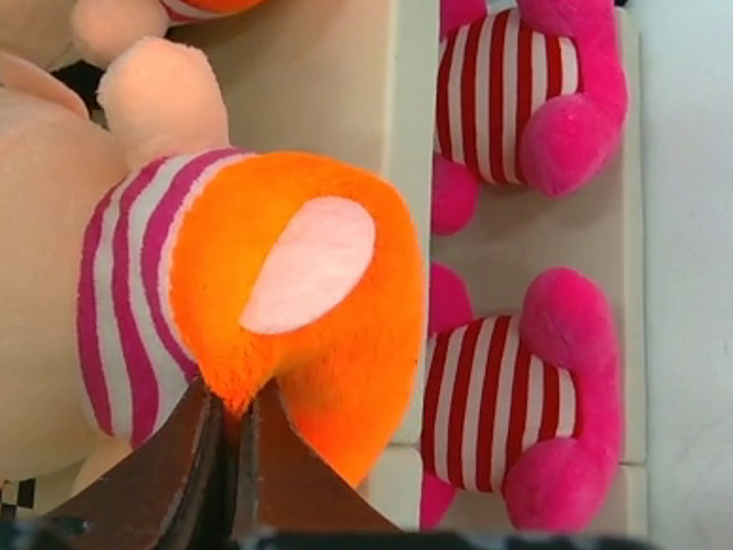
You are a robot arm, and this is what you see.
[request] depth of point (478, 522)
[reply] 374 mm
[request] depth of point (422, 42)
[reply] 220 mm
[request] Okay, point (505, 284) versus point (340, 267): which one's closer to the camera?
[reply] point (340, 267)
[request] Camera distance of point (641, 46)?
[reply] 420 mm
